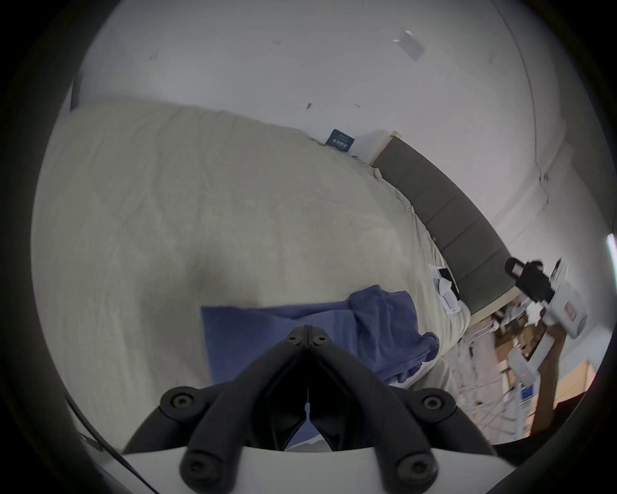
Input: Please tell me whether the spot at (202, 366) or the spot at (226, 285) is farther from the camera.
Output: spot at (226, 285)
Input: Less than 6 inches between the lens and the spot at (261, 212)? (Y/N)
Output: N
Input: Compute the depth of the spot at (420, 129) in camera coordinates. Measure in inches.
Output: 42.4
Input: Is distance camera to the spot at (407, 181) smaller than 69 inches? (Y/N)
Output: Y
Input: Which one is closer up, the spot at (211, 214) or the spot at (322, 101)?
Output: spot at (211, 214)
Input: How far is the spot at (407, 181) from the spot at (226, 285) in inches?
Output: 41.4
